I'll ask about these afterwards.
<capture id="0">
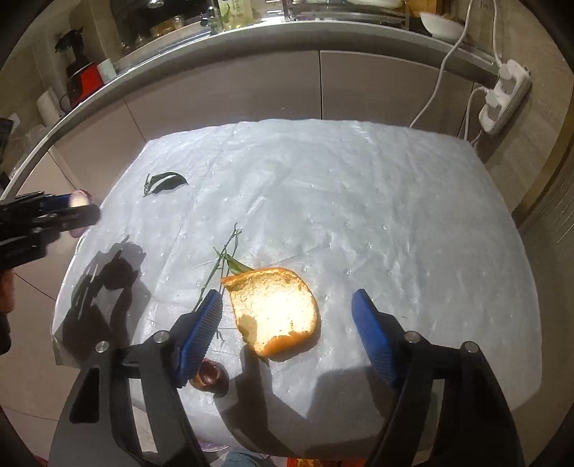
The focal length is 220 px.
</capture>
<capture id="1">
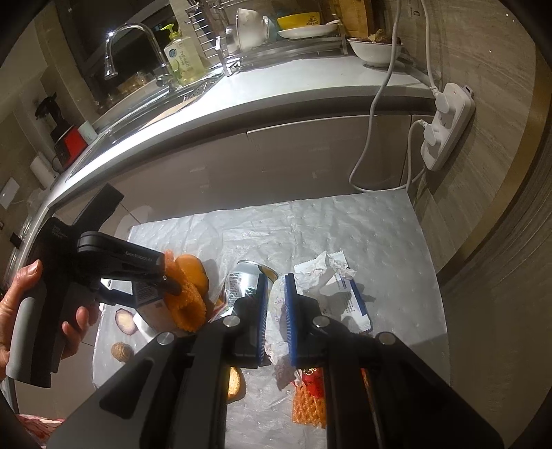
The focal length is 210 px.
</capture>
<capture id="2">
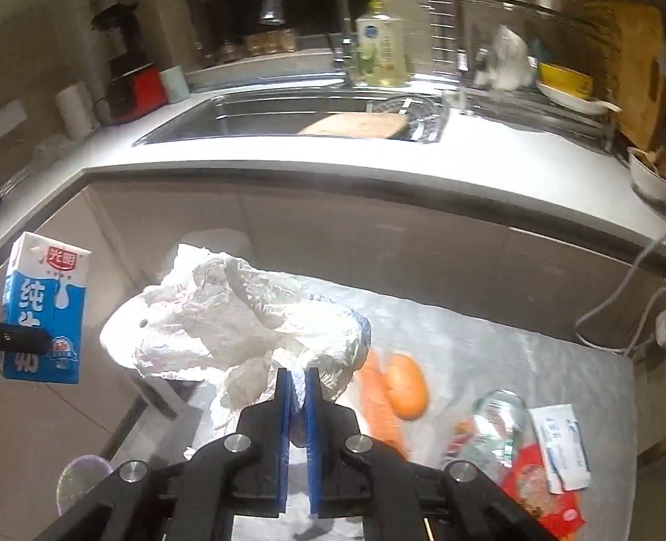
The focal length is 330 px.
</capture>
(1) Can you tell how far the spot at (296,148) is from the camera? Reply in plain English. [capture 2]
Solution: The spot at (296,148) lies at roughly 505 millimeters from the camera.
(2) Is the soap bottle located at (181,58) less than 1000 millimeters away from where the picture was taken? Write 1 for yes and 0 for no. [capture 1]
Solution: 1
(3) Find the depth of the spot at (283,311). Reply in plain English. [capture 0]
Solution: The z-distance from the camera to the spot at (283,311) is 140 millimeters.
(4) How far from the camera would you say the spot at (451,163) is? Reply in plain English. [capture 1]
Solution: From where the picture was taken, the spot at (451,163) is about 255 millimeters away.
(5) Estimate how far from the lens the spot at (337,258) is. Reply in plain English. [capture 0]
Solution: The range from the camera to the spot at (337,258) is 171 millimeters.
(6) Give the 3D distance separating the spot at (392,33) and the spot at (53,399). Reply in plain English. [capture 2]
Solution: The spot at (392,33) and the spot at (53,399) sit about 1383 millimeters from each other.
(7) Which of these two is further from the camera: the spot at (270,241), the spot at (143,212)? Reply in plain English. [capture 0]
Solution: Looking at the spot at (270,241) and the spot at (143,212), the one further back is the spot at (143,212).
